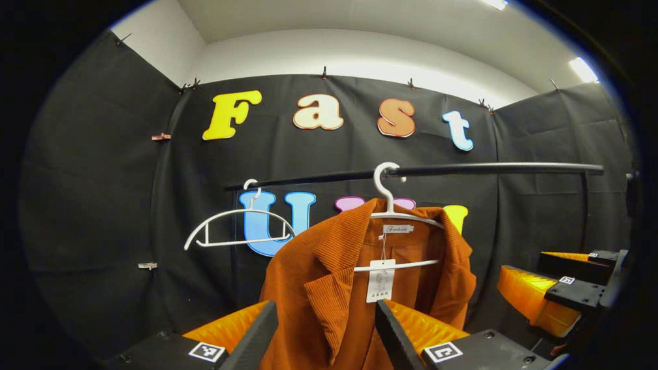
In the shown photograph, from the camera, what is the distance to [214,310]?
2.307ft

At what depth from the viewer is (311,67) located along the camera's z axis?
1.04 m

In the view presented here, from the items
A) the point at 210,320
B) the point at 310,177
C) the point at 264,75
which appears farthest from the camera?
the point at 264,75

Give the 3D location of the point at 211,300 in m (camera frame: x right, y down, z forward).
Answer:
(-0.555, 0.592, 0.713)

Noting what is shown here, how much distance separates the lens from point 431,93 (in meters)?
0.96

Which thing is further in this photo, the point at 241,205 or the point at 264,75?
the point at 264,75

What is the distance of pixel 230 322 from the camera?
90mm

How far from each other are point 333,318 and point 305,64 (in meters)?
1.32

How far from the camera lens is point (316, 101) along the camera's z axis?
941mm

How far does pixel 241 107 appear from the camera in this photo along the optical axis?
0.90 meters

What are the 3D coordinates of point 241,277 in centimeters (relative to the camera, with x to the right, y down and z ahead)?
(-36.8, 42.7, 73.6)

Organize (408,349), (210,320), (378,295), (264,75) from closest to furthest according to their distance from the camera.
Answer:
1. (408,349)
2. (378,295)
3. (210,320)
4. (264,75)

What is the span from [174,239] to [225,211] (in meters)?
0.32

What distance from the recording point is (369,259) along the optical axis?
31.4 centimetres

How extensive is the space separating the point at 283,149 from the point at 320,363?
33.57 inches

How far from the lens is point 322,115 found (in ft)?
3.03

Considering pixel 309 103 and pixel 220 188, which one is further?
pixel 309 103

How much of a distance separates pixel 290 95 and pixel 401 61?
78.2 centimetres

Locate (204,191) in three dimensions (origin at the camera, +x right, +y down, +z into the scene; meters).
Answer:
(-0.548, 0.018, 0.806)

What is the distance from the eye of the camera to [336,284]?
0.823ft

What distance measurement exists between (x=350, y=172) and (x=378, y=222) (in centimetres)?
11.4

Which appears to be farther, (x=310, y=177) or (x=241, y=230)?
(x=241, y=230)

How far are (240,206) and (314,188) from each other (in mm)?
315
